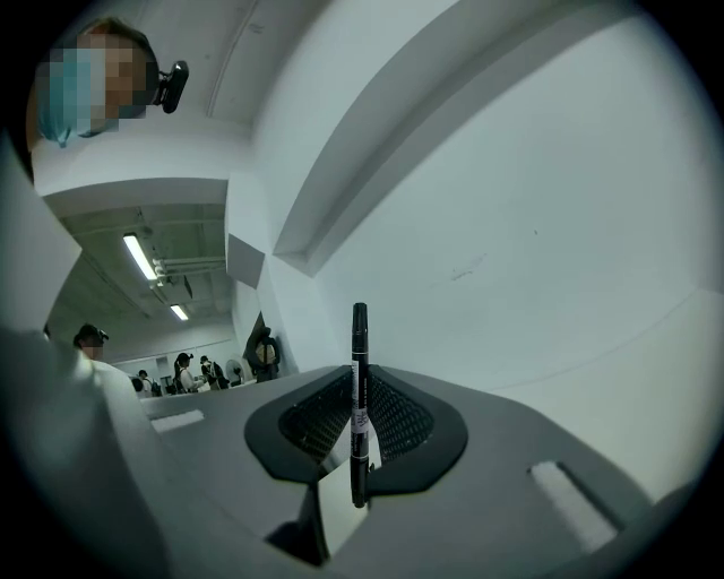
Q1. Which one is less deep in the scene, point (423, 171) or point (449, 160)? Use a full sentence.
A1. The nearer to the camera, of point (423, 171) and point (449, 160), is point (449, 160).

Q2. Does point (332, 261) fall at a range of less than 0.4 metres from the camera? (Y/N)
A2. N

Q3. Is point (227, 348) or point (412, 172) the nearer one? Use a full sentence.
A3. Of point (227, 348) and point (412, 172), the camera is closer to point (412, 172).

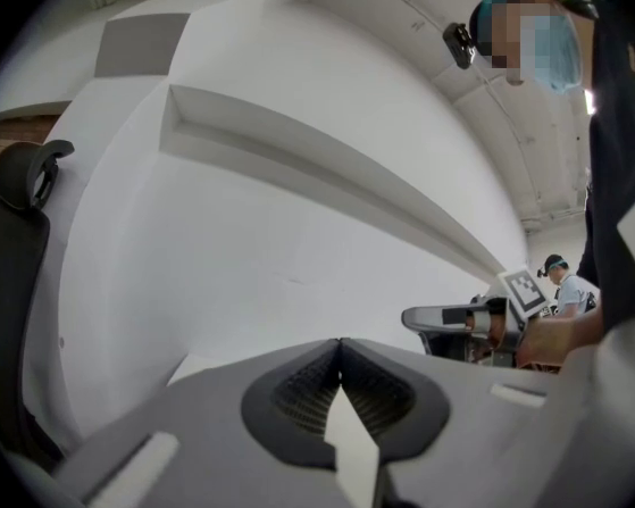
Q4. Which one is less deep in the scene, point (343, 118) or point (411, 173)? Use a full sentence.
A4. The nearer to the camera, of point (343, 118) and point (411, 173), is point (343, 118).

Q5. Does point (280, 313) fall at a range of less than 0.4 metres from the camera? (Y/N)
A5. N

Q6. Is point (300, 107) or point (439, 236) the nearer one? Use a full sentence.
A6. Of point (300, 107) and point (439, 236), the camera is closer to point (300, 107).

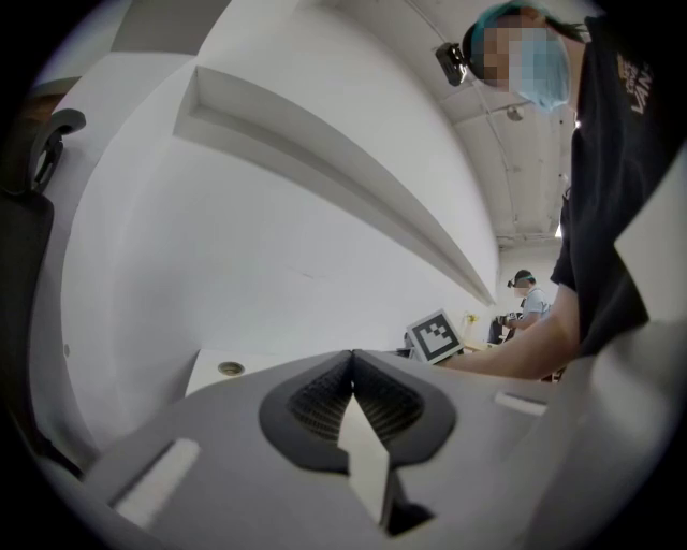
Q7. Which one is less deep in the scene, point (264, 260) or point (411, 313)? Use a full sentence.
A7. The nearer to the camera, of point (264, 260) and point (411, 313), is point (264, 260).

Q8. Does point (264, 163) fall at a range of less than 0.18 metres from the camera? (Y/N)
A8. N

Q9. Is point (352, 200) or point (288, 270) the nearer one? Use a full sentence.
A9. Of point (352, 200) and point (288, 270), the camera is closer to point (288, 270).

